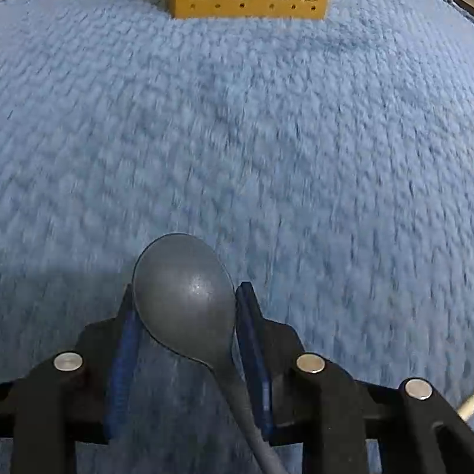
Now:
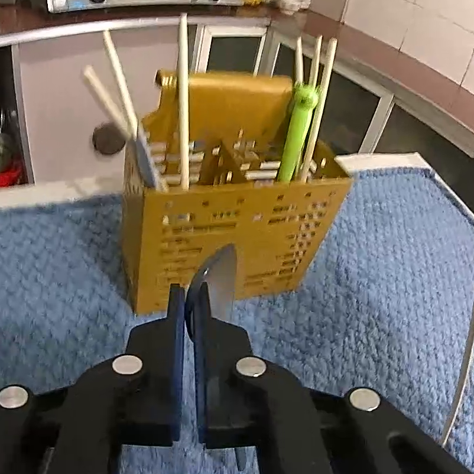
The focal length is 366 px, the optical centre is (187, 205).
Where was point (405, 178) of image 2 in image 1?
out of view
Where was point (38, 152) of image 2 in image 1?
hidden
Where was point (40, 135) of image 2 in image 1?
hidden
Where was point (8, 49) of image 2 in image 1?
out of view
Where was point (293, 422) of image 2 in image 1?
on the gripper
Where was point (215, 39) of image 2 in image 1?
out of view
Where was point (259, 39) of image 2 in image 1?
out of view
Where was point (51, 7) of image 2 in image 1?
out of view
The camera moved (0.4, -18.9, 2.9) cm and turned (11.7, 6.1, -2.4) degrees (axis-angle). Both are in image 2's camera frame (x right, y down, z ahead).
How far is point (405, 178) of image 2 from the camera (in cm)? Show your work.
In image 1: out of view, so can't triangulate
Depth by eye: about 51.0 cm
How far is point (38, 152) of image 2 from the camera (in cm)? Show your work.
In image 1: hidden, so can't triangulate
Depth by eye: about 110.1 cm
